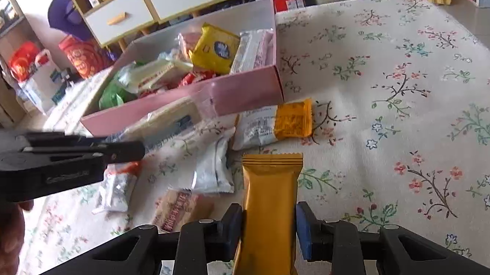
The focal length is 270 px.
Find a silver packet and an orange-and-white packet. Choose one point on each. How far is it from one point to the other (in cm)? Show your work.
Silver packet: at (211, 169), depth ≈ 21.3 cm
Orange-and-white packet: at (274, 125), depth ≈ 22.4 cm
Offset across the image ≈ 6.1 cm
Depth offset = 22.4 − 21.3 = 1.1 cm
Total distance = √(offset across the image² + depth offset²) = √(6.1² + 1.1²) = 6.2 cm
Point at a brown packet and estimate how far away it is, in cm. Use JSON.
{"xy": [178, 209], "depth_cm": 18.3}
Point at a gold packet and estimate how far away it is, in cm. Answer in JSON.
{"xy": [270, 194], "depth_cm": 13.2}
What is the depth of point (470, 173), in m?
0.156
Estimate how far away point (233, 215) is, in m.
0.111
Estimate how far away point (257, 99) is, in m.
0.253
